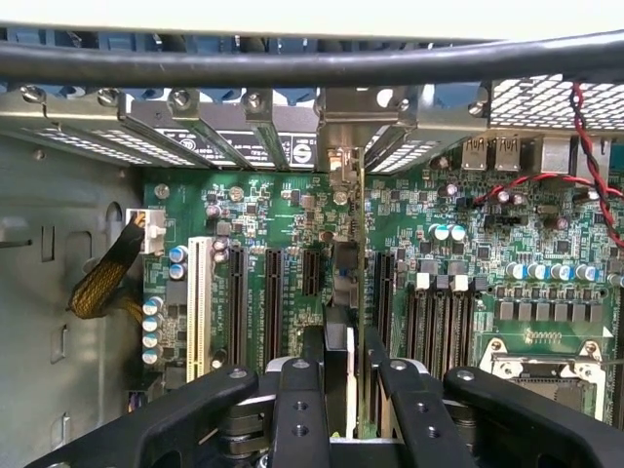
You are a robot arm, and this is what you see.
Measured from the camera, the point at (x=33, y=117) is 10.5 cm away.
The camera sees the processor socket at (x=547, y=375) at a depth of 22.0 cm.
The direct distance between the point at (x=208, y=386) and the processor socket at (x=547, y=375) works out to 20.9 cm.
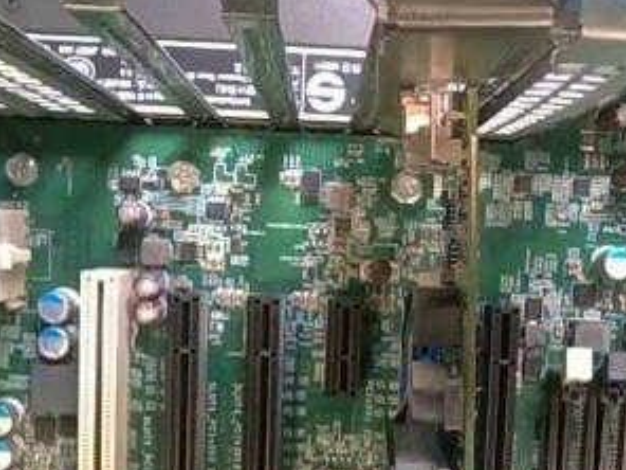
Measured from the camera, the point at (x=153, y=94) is 18.7 cm away.
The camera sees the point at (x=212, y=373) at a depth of 22.1 cm.
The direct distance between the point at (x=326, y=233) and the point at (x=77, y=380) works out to 7.5 cm.
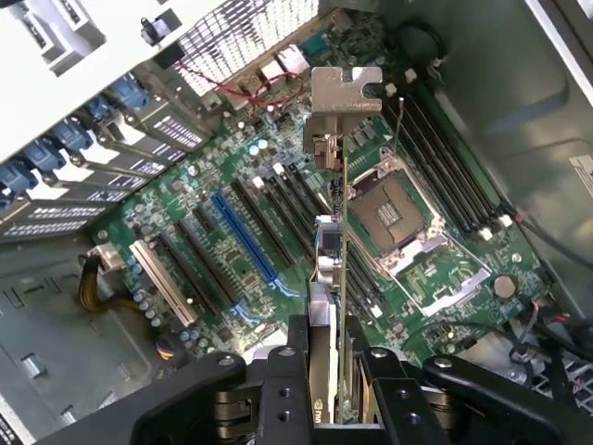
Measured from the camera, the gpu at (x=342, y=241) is 15.1 cm away.
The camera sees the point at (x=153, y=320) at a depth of 32.3 cm.
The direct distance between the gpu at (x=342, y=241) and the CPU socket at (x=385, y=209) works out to 18.3 cm.
